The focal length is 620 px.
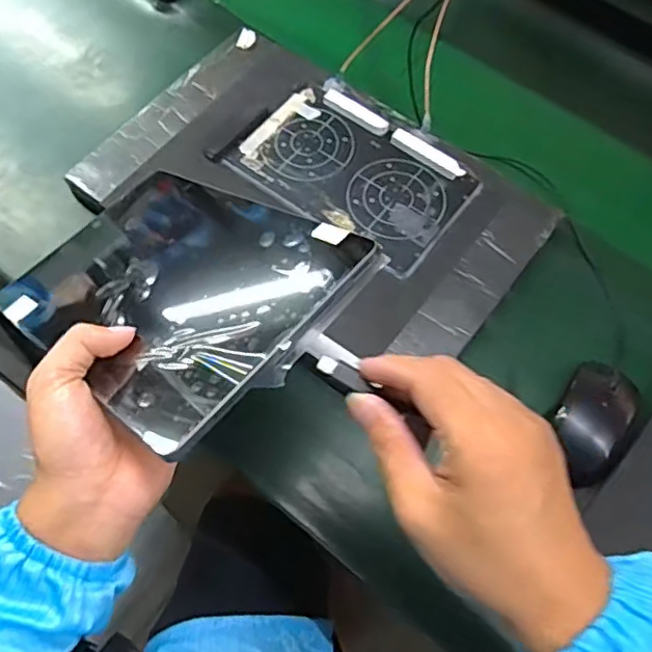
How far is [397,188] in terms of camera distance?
0.574m

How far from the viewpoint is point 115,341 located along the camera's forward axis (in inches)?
14.29

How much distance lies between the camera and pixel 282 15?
1591mm

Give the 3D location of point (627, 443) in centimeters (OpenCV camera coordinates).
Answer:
(23.9, 9.3, 49.0)

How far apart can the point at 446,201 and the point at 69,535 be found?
1.348 ft

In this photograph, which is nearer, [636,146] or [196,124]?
[196,124]

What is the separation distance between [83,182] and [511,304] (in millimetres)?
419

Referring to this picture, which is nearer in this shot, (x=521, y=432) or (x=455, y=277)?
(x=521, y=432)

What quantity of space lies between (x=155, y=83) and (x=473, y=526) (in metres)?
0.580

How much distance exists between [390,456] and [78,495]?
0.174 m

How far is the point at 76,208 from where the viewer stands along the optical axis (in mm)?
582

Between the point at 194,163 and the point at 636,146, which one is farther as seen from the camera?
the point at 636,146

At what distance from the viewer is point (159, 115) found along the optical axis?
2.001 ft

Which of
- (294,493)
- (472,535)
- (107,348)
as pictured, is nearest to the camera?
(472,535)

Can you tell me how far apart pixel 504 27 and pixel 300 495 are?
0.821m

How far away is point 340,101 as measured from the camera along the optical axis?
2.012 feet

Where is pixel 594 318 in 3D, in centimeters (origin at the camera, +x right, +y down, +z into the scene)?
(24.8, -0.7, 57.2)

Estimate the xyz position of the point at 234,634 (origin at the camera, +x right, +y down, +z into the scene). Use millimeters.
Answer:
(-87, 294, 590)

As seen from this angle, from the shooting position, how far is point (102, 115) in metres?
0.633

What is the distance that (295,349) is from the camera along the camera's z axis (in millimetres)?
334

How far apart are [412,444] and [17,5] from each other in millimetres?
705

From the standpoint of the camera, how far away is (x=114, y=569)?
0.362 m

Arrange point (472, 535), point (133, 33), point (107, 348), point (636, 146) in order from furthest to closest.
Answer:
point (636, 146) > point (133, 33) > point (107, 348) > point (472, 535)
